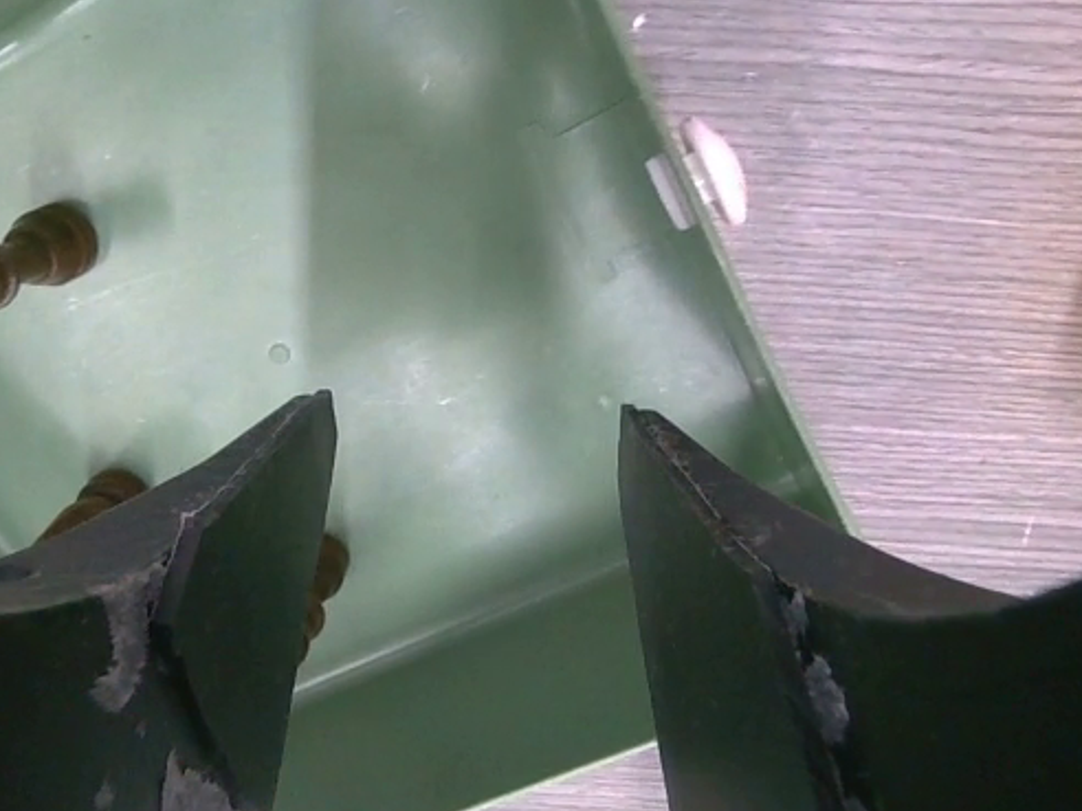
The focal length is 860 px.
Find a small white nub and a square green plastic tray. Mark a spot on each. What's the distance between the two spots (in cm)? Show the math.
Small white nub: at (711, 161), depth ≈ 18.9 cm
Square green plastic tray: at (295, 34), depth ≈ 18.1 cm
Gap across the image ≈ 9.3 cm
Depth gap = 18.9 - 18.1 = 0.8 cm
Straight-line distance = sqrt(gap across the image^2 + depth gap^2) = sqrt(9.3^2 + 0.8^2) = 9.3 cm
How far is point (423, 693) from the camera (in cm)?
22.2
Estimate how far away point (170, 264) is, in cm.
19.7
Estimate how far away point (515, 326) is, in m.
0.20
